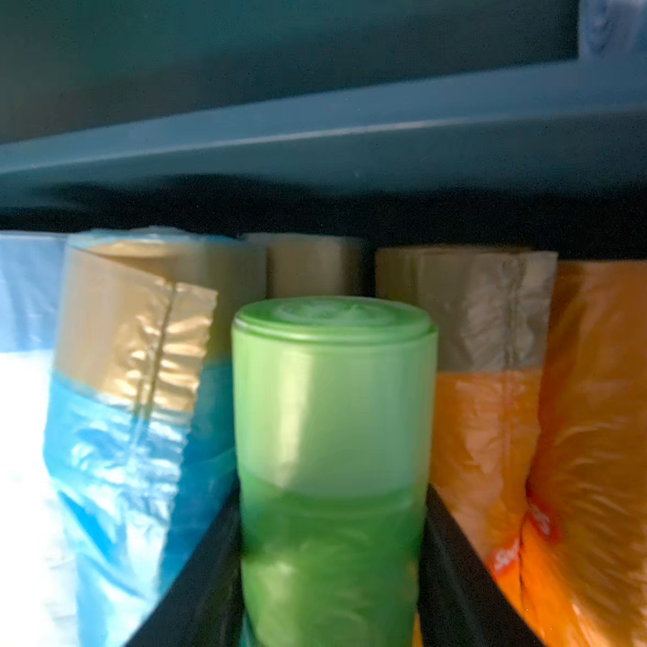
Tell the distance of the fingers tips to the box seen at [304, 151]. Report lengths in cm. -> 8 centimeters
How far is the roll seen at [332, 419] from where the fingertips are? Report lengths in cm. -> 4 centimeters
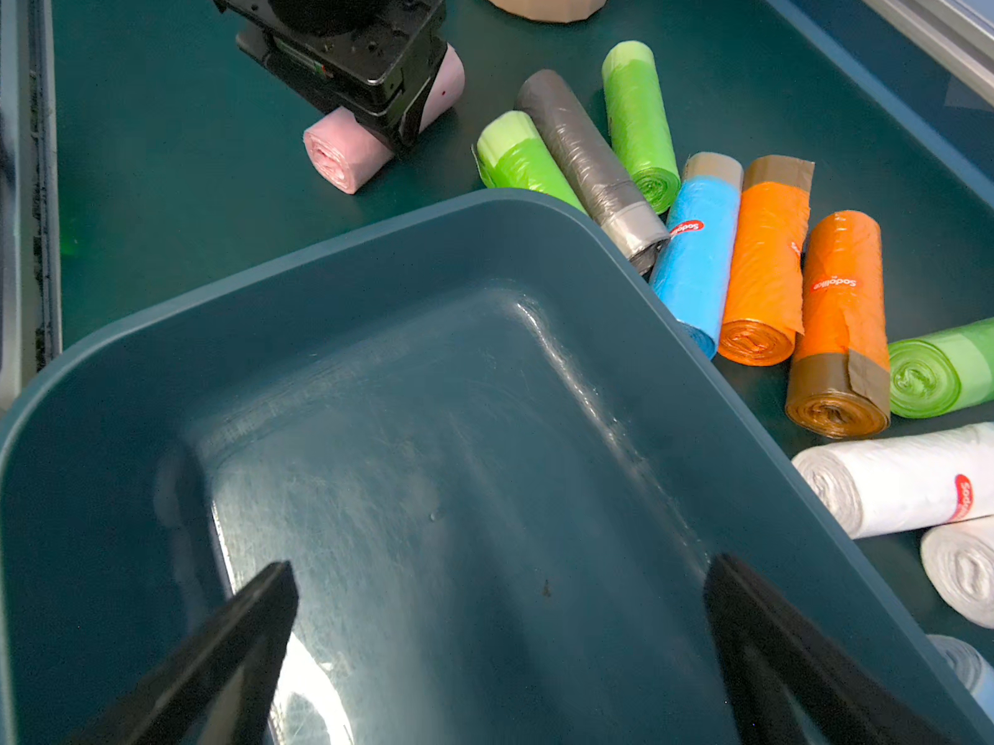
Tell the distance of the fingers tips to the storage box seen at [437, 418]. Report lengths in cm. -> 14 centimeters
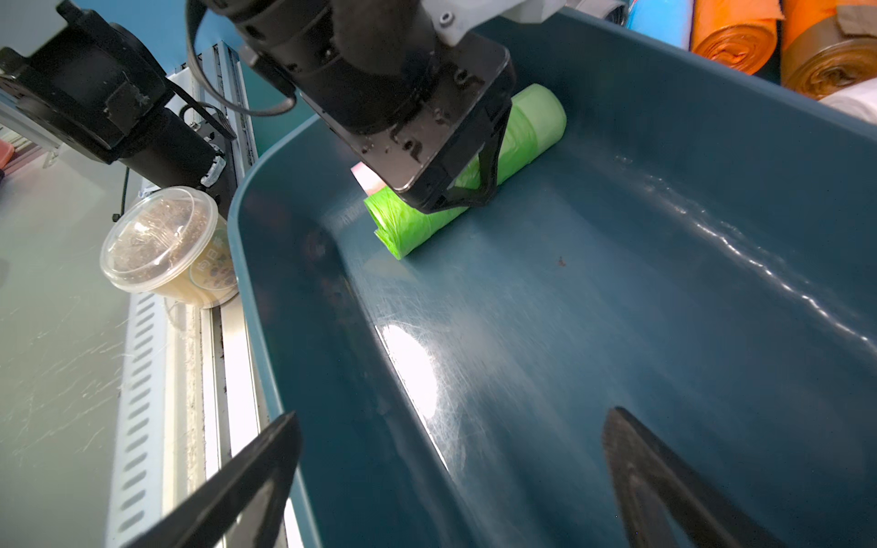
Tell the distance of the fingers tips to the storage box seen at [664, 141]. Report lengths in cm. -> 20 centimeters
